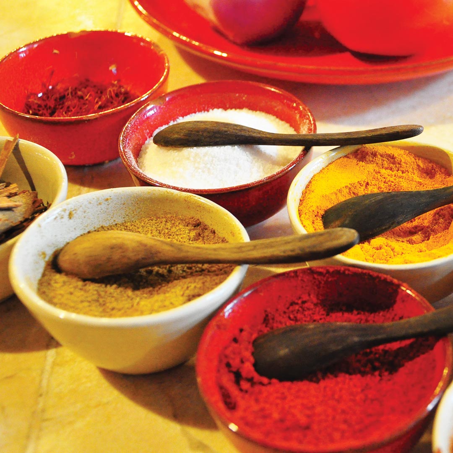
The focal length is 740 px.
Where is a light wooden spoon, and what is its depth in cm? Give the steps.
Pixel: (160, 251)
Edges: (56, 258), (357, 239)
Size in pixels = sqrt((357 - 56)^2 + (258 - 239)^2) = 302 px
True size: about 11.7 cm
Distance from the camera = focal length * true size / size in pixels = 740 * 11.7 / 302 = 28.7 cm
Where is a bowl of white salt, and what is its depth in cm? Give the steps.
Pixel: (222, 164)
Edges: (120, 141), (307, 151)
Size in pixels = sqrt((307 - 120)^2 + (151 - 141)^2) = 187 px
True size: about 9.1 cm
Distance from the camera = focal length * true size / size in pixels = 740 * 9.1 / 187 = 36.0 cm
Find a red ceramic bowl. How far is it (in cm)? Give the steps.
Pixel: (222, 97)
Edges: (131, 118), (304, 162)
Size in pixels = sqrt((304 - 131)^2 + (162 - 118)^2) = 179 px
True size: about 9.1 cm
Distance from the camera = focal length * true size / size in pixels = 740 * 9.1 / 179 = 37.6 cm
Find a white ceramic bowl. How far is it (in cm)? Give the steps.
Pixel: (122, 332)
Edges: (15, 247), (216, 308)
Size in pixels = sqrt((216 - 15)^2 + (308 - 247)^2) = 210 px
True size: about 8.0 cm
Distance from the camera = focal length * true size / size in pixels = 740 * 8.0 / 210 = 28.2 cm
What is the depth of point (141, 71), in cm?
44.7
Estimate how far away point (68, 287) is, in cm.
29.1
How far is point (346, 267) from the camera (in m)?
0.286
